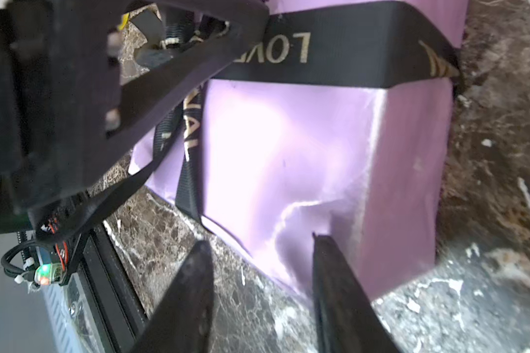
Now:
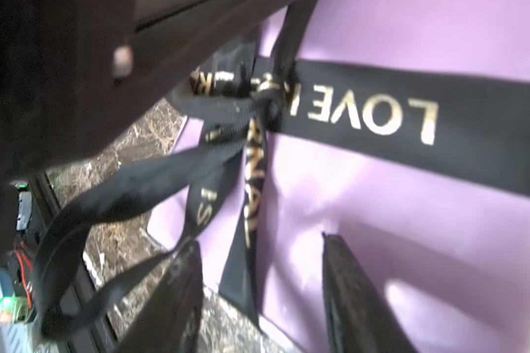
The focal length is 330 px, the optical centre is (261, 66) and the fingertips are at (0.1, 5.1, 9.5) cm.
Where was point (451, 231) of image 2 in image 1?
[318, 122]
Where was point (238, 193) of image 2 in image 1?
[182, 127]
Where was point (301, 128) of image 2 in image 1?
[227, 72]
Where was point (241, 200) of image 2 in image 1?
[183, 130]
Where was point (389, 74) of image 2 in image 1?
[282, 17]
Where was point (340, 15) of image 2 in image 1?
out of view
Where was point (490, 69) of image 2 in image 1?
out of view
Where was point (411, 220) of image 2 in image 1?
[295, 121]
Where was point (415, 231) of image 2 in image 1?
[298, 128]
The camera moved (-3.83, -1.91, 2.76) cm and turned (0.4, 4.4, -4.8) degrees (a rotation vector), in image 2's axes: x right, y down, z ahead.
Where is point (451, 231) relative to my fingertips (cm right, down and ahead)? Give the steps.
Match in image 1: (318, 122)
Lens distortion: small
Corrected for the turn = (318, 122) rotated by (-0.4, -4.4, 4.8) degrees = (287, 127)
Shift in x = 287 − 451 = -164 px
Pixels from centre = 287 − 261 = 26 px
Depth = (focal length × move right − pixels from centre × move ahead) / shift = (330 × (-3.83) − 26 × 2.76) / (-164) = (-1263.9 − 71.76) / (-164) = -1335.66 / (-164) = 8.1 cm
Right of the camera ≈ 4.7 cm
Down from the camera ≈ 3.8 cm
From the fingertips = (right, down, depth) − fingertips = (4.7, 3.8, 8.1) − (0.1, 5.1, 9.5) = (4.6, -1.3, -1.4) cm
Between the fingers? maybe
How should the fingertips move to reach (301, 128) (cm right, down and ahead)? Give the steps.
Match in image 1: (227, 72)
Lens distortion: small
Corrected for the turn = (227, 72) rotated by (-0.4, -4.4, 4.8) degrees = (201, 70)
Shift in x = 201 − 301 = -100 px
Pixels from centre = 201 − 261 = -60 px
Depth = (focal length × move right − pixels from centre × move ahead) / shift = (330 × (-3.83) − (-60) × 2.76) / (-100) = (-1263.9 − (-165.6)) / (-100) = -1098.3 / (-100) = 11.0 cm
Right of the camera ≈ 1.3 cm
Down from the camera ≈ 1.9 cm
From the fingertips = (right, down, depth) − fingertips = (1.3, 1.9, 11.0) − (0.1, 5.1, 9.5) = (1.2, -3.2, 1.5) cm
Between the fingers? no
